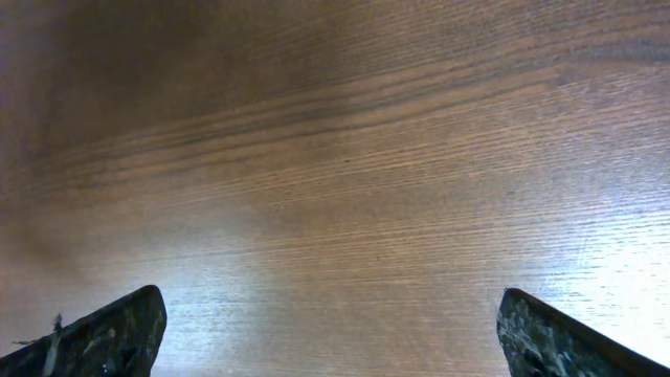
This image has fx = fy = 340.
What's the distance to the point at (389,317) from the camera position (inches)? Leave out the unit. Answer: 9.1
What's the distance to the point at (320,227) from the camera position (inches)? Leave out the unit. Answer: 9.2
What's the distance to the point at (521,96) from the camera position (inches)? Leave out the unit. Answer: 7.1
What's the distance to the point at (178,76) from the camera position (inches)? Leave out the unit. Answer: 9.6
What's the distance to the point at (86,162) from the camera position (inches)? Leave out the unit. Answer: 11.4
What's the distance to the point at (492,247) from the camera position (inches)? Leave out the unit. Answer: 7.9
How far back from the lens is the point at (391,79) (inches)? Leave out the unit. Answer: 7.8
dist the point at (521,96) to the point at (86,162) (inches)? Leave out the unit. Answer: 13.1
